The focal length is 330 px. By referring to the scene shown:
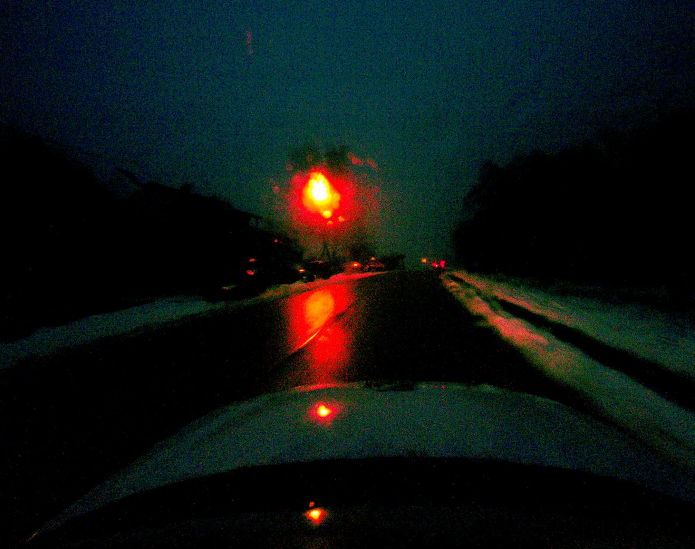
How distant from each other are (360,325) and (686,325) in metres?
6.54

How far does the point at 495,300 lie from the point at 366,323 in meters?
4.93

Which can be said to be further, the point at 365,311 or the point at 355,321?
the point at 365,311

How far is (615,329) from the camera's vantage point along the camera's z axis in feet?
17.3

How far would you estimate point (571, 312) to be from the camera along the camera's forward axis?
22.4 ft

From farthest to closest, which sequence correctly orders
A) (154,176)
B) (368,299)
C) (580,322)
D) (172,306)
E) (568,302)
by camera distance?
(368,299), (172,306), (568,302), (580,322), (154,176)

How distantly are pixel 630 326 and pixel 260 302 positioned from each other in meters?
10.4

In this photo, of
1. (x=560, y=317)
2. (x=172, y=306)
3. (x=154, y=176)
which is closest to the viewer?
(x=154, y=176)

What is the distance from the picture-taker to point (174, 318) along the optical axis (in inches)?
337

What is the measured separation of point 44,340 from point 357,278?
21.6 meters

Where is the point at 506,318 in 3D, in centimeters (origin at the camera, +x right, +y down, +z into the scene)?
(330, 91, 667)

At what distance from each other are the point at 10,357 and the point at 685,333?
10.3 m

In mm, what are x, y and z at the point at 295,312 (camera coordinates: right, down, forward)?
(-1434, 1040, 9784)

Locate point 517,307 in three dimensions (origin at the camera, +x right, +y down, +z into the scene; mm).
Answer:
(4658, 904, 8749)

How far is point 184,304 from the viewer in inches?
418

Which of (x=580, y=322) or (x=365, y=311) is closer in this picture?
(x=580, y=322)

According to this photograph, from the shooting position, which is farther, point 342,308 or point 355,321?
point 342,308

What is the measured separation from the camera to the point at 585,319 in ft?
20.4

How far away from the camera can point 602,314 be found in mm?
6483

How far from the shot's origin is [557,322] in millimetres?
6582

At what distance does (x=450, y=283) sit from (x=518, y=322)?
33.5ft

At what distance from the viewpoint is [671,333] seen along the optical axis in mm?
4744

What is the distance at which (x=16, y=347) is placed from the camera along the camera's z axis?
6074 millimetres
